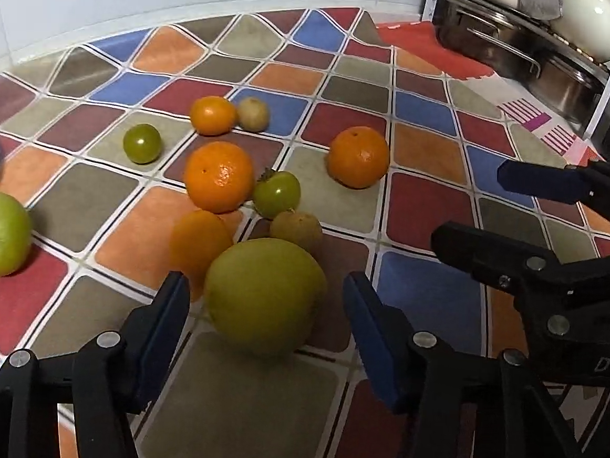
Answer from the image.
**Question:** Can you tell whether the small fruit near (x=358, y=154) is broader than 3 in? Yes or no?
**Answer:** No

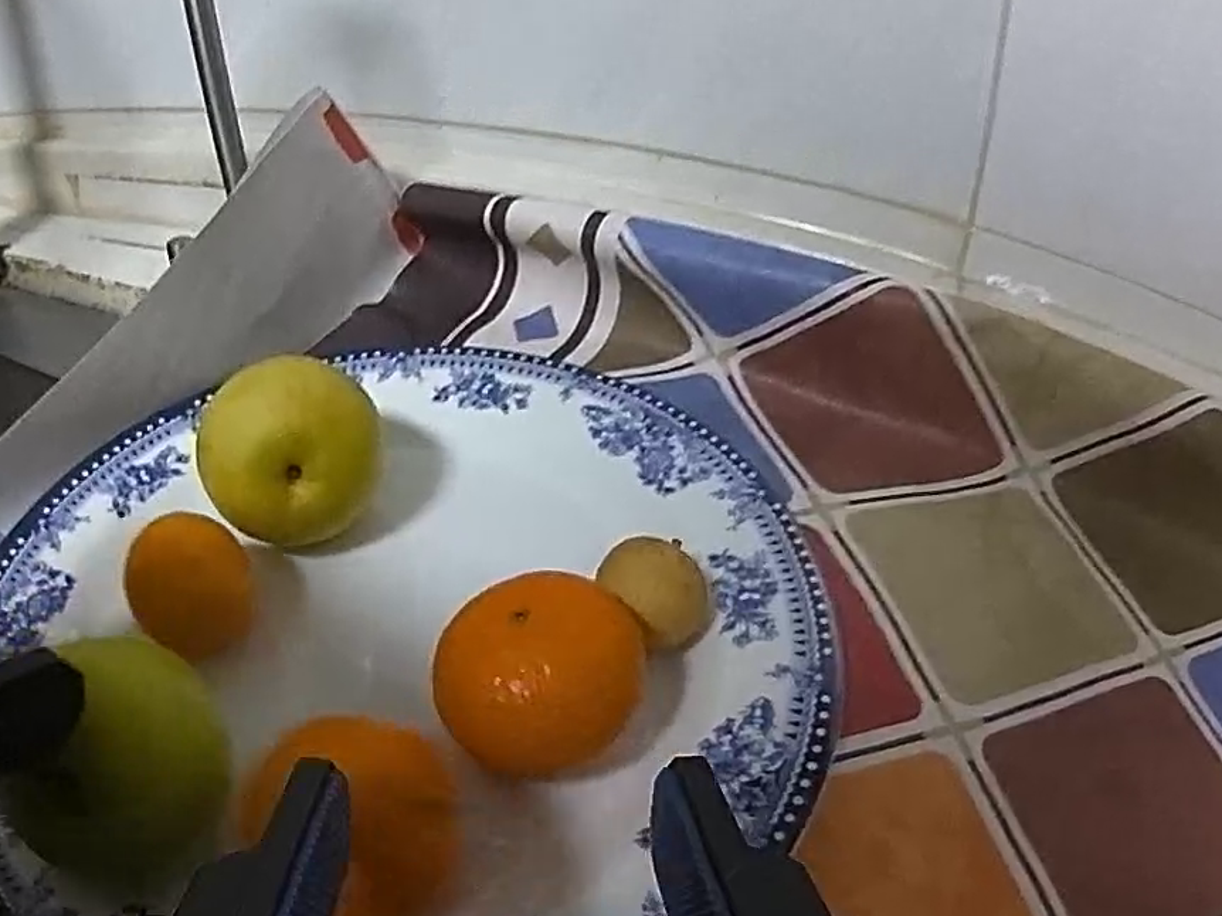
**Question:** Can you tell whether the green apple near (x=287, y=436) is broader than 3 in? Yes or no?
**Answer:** No

